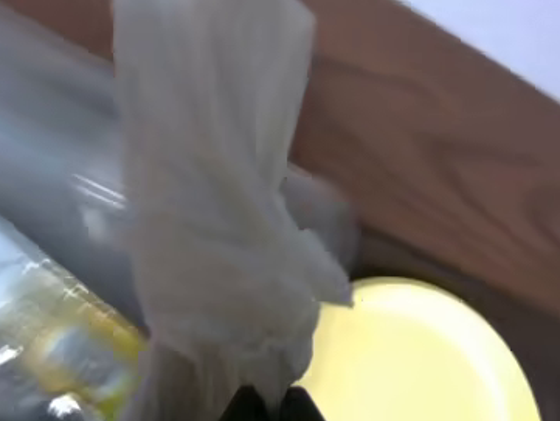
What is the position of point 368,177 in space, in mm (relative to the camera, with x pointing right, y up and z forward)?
(56, 20, 324)

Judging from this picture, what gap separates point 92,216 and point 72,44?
0.100 meters

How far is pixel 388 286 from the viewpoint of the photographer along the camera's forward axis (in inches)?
11.45

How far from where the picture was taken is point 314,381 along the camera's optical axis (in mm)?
265

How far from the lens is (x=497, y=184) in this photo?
36.3 centimetres

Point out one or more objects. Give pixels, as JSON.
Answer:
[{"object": "white tissue", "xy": [216, 187]}]

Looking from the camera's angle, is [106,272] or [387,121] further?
[387,121]

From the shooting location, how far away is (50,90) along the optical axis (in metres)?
0.264

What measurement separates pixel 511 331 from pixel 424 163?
0.123 meters

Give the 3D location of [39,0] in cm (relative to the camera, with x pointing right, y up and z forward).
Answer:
(-13.3, 11.6, 27.8)

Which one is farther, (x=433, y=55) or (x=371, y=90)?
(x=433, y=55)

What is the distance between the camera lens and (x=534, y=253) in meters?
0.357

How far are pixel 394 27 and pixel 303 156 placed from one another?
0.135 m

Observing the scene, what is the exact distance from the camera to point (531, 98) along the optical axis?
1.319ft

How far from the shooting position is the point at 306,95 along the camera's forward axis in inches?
12.80

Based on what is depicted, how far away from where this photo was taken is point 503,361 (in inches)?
11.57
